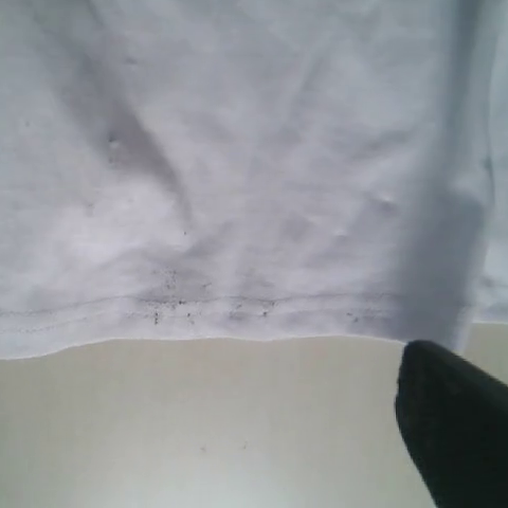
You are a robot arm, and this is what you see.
Question: How far forward is the stitched hem near (170, 312), measured from the fingertips along where the gripper points?
1) 0.209 m
2) 0.104 m
Answer: 2)

Question: Is the stitched hem near (170, 312) left or right of the gripper, and by how much?
Answer: 0.009 m to the left

